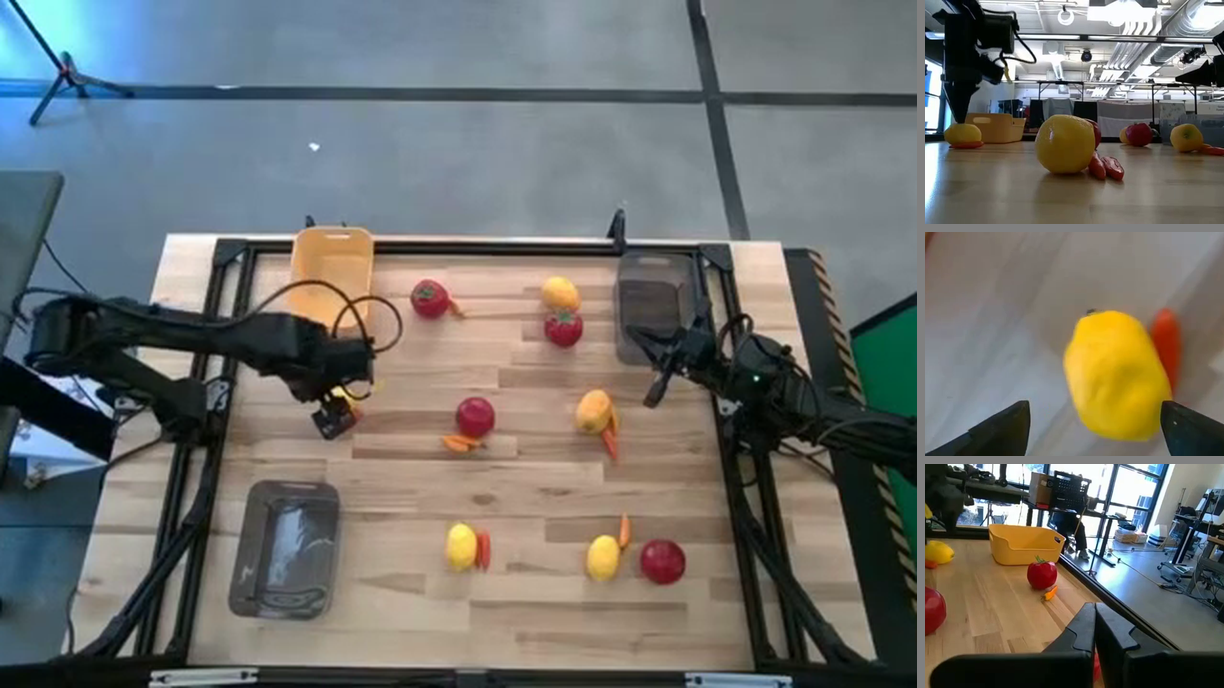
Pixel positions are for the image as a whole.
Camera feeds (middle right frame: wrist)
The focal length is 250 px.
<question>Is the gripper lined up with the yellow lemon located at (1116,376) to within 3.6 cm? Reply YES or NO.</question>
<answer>YES</answer>
